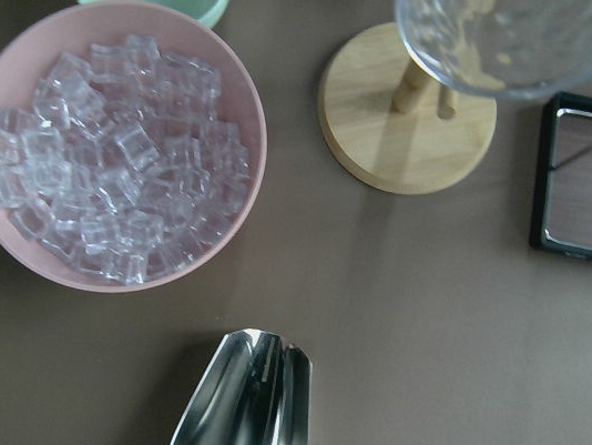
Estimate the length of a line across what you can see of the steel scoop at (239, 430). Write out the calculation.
Physical span ≈ 9.2 cm
Opposite edges: (176, 428), (307, 434)
Span in the image = √((307 - 176)² + (434 - 428)²) = 131 px
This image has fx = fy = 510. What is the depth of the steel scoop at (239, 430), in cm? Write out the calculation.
Depth = focal length · physical span / span in the image = 510 · 9.2 / 131 = 35.8 cm
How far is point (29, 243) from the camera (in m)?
0.361
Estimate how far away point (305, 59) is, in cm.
44.7
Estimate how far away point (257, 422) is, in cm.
36.9
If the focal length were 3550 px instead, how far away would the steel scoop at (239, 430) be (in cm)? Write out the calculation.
Depth = focal length · physical span / span in the image = 3550 · 9.2 / 131 = 249.3 cm
